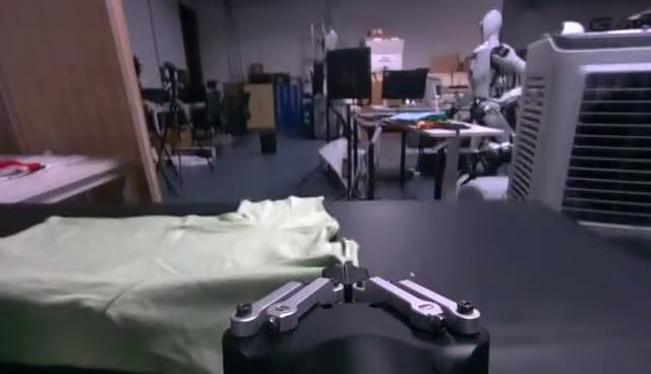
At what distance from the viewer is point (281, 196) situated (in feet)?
10.664

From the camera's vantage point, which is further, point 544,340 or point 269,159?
point 269,159

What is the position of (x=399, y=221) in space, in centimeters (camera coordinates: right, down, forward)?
(12.2, 4.8, 57.1)

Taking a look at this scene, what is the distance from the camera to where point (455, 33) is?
277.05 inches

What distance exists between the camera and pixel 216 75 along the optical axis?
7.564 metres

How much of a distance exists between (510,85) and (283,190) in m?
2.198

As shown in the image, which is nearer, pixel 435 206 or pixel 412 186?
pixel 435 206

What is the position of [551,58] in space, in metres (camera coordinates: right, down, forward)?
(0.675, -0.404, 0.998)

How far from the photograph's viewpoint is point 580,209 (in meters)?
1.024

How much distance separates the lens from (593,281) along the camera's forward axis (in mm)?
390

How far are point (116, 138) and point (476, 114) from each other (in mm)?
2253

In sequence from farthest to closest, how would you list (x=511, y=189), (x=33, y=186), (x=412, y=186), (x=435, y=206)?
(x=412, y=186)
(x=511, y=189)
(x=33, y=186)
(x=435, y=206)

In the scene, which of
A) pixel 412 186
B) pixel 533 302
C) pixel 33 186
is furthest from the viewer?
pixel 412 186

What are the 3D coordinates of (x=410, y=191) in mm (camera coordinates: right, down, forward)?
(801, -12, 3246)

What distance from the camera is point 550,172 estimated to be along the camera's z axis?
40.20 inches

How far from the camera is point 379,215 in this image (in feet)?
1.943

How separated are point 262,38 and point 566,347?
7.993 metres

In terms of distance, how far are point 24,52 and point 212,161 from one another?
11.473 ft

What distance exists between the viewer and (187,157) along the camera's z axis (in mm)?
4768

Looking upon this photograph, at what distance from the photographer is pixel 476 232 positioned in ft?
1.707

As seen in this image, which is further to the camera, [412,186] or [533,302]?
[412,186]

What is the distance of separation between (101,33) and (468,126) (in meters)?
1.679

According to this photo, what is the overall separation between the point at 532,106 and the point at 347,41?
6780mm
